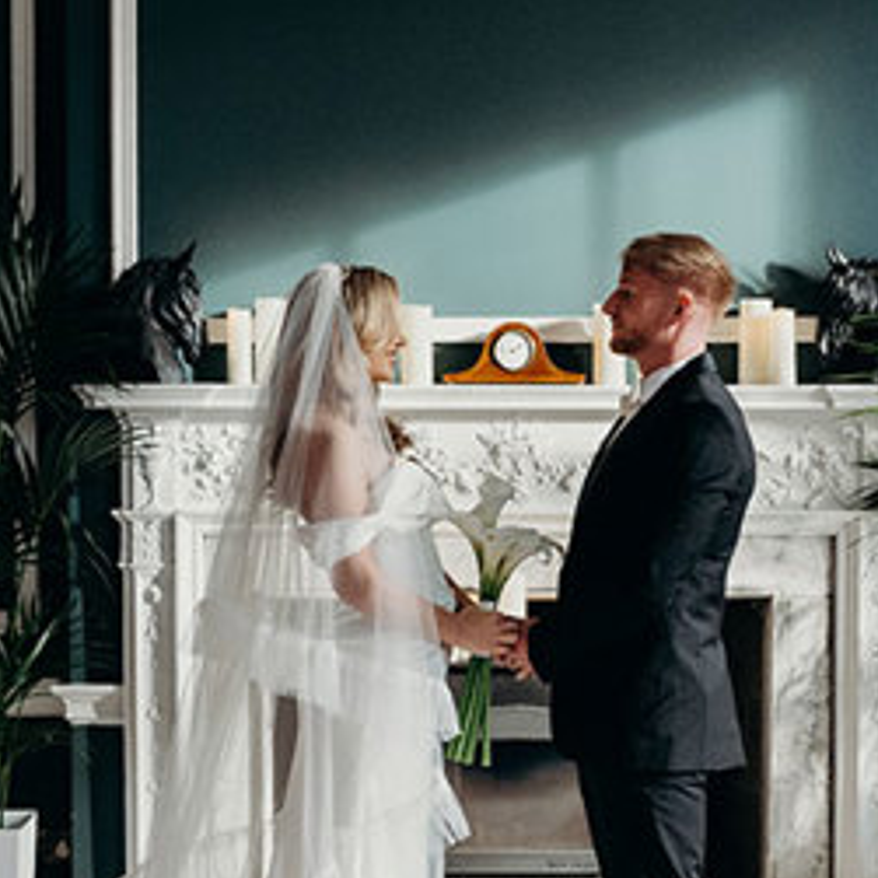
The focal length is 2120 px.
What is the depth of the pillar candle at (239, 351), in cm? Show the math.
Edge pixels: (238, 307), (242, 385)
Actual span ≈ 19.3 cm
Span in pixels = √((242 − 238)² + (385 − 307)²) = 78 px
Distance = focal length × actual span ÷ span in pixels = 2120 × 19.3 ÷ 78 = 524.6 cm
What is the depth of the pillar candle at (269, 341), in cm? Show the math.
Edge pixels: (273, 295), (258, 380)
Actual span ≈ 21.2 cm
Span in pixels = √((273 − 258)² + (380 − 295)²) = 86 px
Distance = focal length × actual span ÷ span in pixels = 2120 × 21.2 ÷ 86 = 522.6 cm
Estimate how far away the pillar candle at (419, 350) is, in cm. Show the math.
Edge pixels: (418, 303), (416, 387)
Actual span ≈ 20.8 cm
Span in pixels = √((418 − 416)² + (387 − 303)²) = 84 px
Distance = focal length × actual span ÷ span in pixels = 2120 × 20.8 ÷ 84 = 525.0 cm
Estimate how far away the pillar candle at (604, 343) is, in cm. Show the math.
Edge pixels: (603, 304), (606, 388)
Actual span ≈ 21.0 cm
Span in pixels = √((606 − 603)² + (388 − 304)²) = 84 px
Distance = focal length × actual span ÷ span in pixels = 2120 × 21.0 ÷ 84 = 530.0 cm
